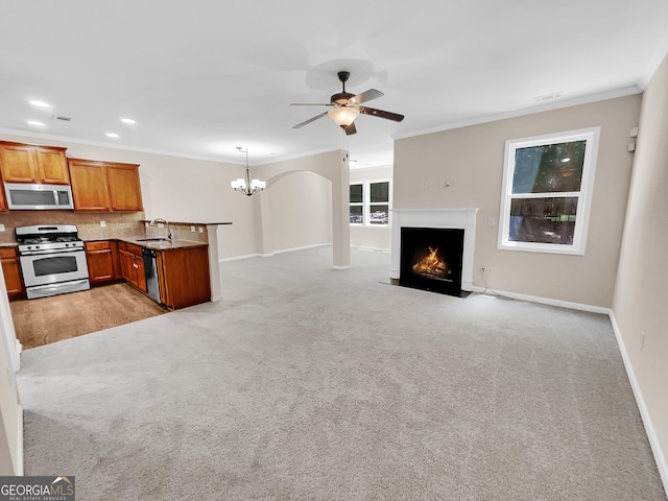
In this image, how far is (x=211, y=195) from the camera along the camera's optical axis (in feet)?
24.0

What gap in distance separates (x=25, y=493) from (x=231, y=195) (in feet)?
23.0

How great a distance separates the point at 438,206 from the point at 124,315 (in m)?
5.14

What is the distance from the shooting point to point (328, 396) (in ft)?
7.04

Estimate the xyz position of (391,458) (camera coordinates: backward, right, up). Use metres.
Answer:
(-1.60, 0.33, -1.20)

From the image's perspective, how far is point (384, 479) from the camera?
4.86ft

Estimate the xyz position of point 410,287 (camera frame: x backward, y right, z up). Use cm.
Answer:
(-500, 138, -67)

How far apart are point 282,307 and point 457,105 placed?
3.75 metres

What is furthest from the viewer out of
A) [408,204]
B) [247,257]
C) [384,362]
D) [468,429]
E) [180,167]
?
[247,257]

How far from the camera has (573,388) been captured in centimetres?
220

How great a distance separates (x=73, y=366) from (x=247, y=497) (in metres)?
2.32

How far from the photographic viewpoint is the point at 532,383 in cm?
227

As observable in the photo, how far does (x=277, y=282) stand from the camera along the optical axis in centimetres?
546

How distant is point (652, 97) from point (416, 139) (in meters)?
2.85

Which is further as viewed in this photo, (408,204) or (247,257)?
(247,257)

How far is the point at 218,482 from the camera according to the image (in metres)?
1.47

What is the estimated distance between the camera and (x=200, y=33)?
2221 mm

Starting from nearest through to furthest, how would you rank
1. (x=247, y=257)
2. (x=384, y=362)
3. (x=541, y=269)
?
(x=384, y=362) → (x=541, y=269) → (x=247, y=257)

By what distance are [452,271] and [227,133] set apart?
471 cm

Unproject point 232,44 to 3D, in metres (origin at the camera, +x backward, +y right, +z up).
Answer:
(-2.36, -0.86, 1.74)

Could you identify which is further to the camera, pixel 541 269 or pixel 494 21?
pixel 541 269

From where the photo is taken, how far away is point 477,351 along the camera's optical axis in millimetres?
2793

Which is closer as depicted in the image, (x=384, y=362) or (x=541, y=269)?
(x=384, y=362)
